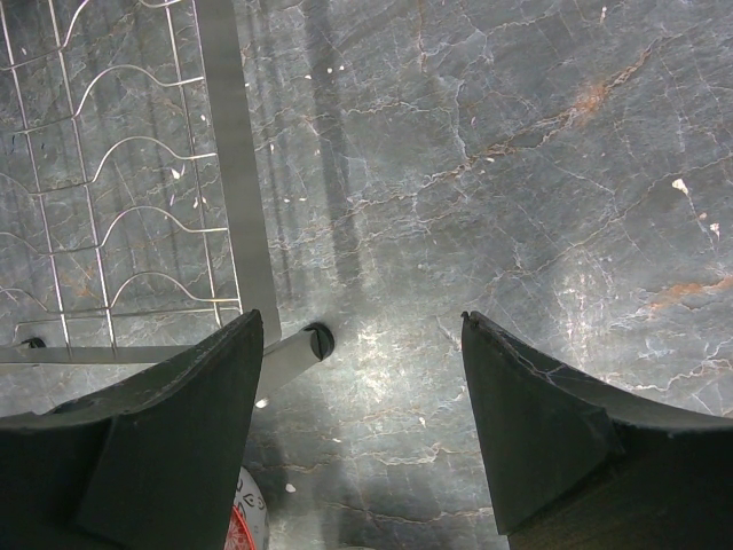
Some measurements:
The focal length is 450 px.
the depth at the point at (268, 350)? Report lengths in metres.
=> 0.222 m
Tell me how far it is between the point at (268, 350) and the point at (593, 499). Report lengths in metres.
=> 0.176 m
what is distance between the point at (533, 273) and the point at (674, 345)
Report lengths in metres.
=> 0.073 m
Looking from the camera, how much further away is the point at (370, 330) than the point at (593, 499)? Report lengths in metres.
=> 0.198 m
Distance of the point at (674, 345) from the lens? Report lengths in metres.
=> 0.212 m
